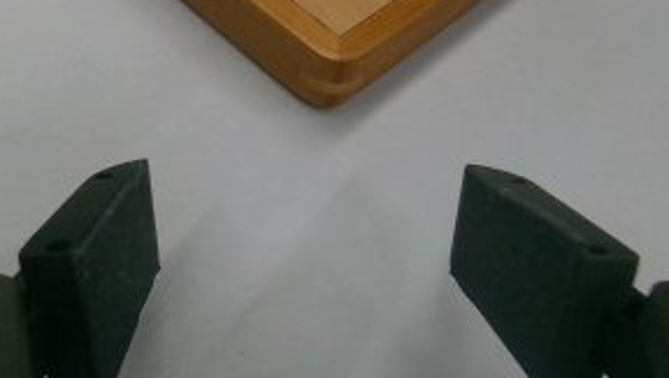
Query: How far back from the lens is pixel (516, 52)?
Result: 180 mm
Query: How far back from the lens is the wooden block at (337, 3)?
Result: 140 mm
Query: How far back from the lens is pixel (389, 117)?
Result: 153 mm
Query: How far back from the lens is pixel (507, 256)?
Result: 91 mm
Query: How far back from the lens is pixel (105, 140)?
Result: 128 mm
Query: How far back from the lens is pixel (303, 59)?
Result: 135 mm
